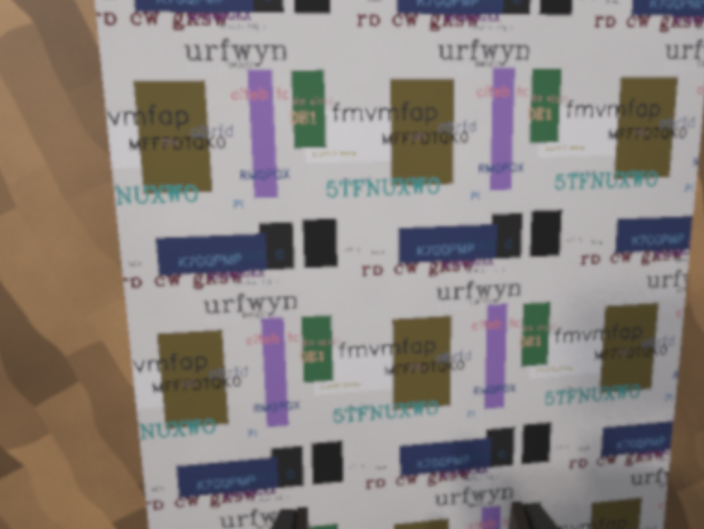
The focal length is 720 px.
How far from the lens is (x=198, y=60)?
237 millimetres

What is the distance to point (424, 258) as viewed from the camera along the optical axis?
0.852ft

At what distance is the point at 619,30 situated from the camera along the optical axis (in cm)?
25.7

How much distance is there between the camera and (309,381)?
0.261 m

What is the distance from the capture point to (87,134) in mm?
236

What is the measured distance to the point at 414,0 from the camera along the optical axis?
0.244m

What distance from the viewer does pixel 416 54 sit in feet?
0.811
